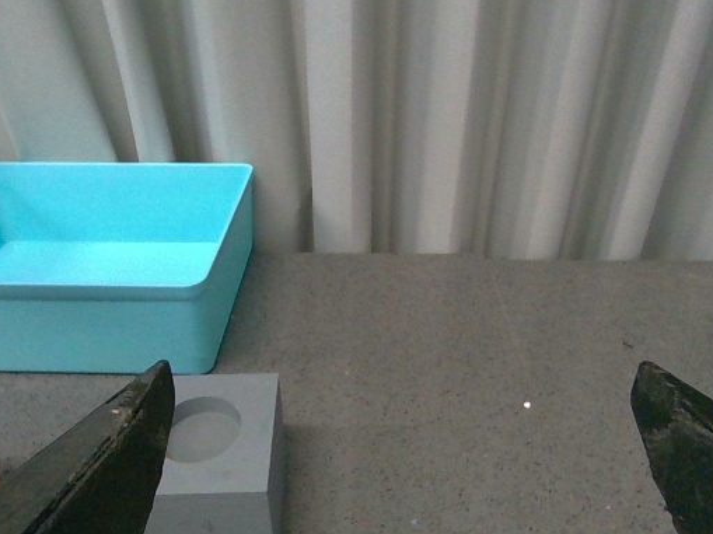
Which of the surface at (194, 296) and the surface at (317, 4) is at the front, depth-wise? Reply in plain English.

The surface at (194, 296) is closest.

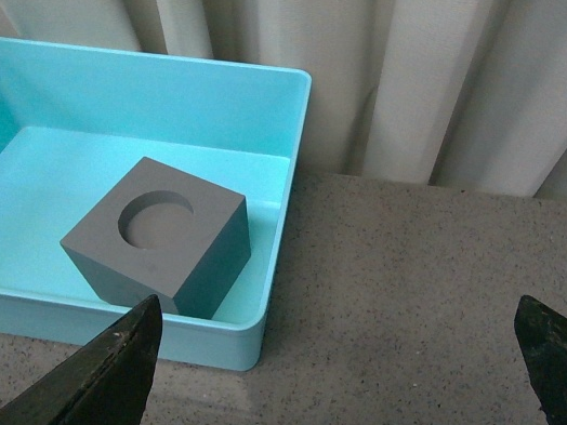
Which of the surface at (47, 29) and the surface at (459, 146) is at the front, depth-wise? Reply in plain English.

The surface at (47, 29) is closest.

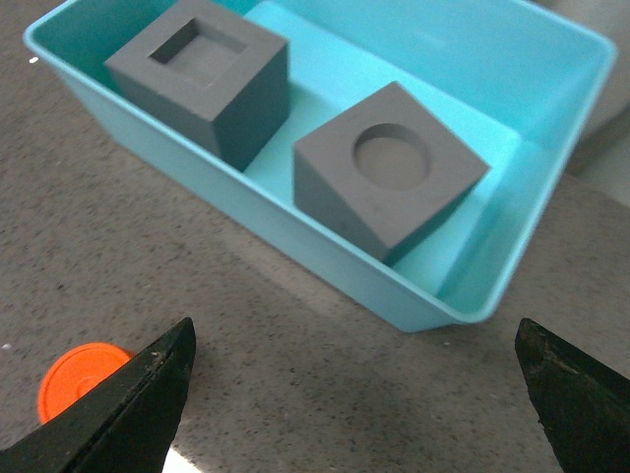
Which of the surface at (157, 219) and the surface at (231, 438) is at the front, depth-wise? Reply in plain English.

The surface at (231, 438) is closest.

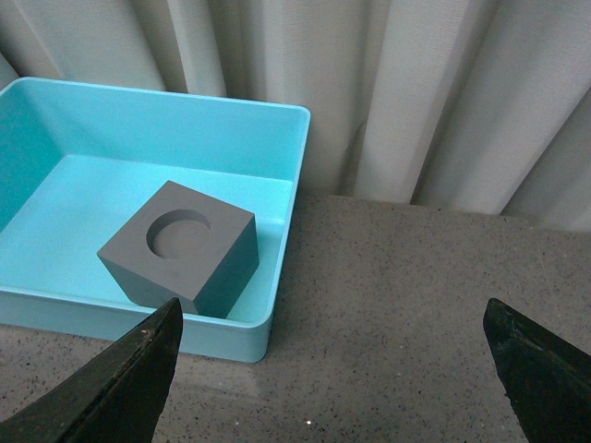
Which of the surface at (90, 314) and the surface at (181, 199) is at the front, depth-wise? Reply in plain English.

The surface at (90, 314) is closest.

